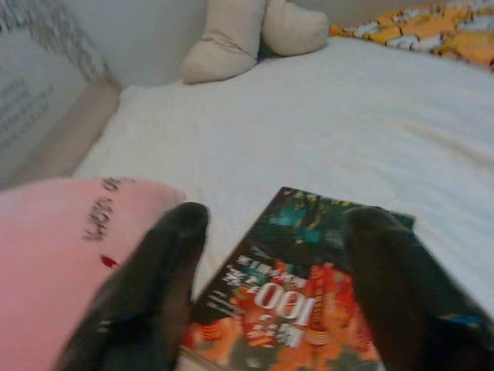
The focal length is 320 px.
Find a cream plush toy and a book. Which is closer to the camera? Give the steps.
Cream plush toy: pixel (292, 30), depth ≈ 90.3 cm
Book: pixel (279, 308), depth ≈ 25.7 cm
Depths: 25.7 < 90.3
Answer: book
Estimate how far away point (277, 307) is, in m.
0.258
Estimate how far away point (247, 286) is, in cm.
28.1
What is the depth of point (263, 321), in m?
0.251
